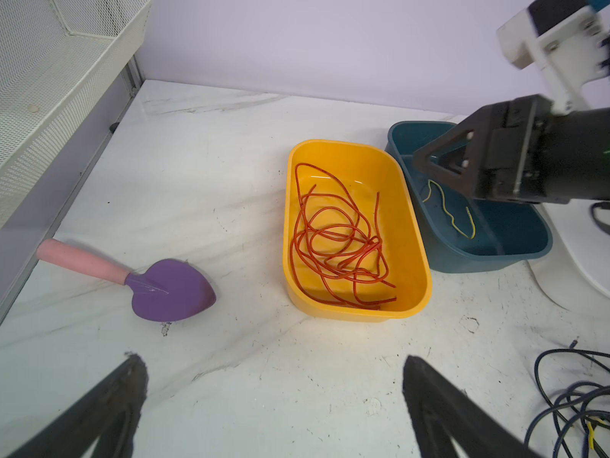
Operator: camera fixed. does the blue bin near (511,239) move left or right to get centred horizontally?
Options: left | right
Robot: left
Operator: Which is it in the photo: is the yellow bin near (364,166) to the left or to the right of the blue bin near (511,239)?
Options: right | left
Robot: left
Operator: is the yellow bin near (364,166) down or up from the blue bin near (511,239) in the frame
Options: up | down
Robot: up
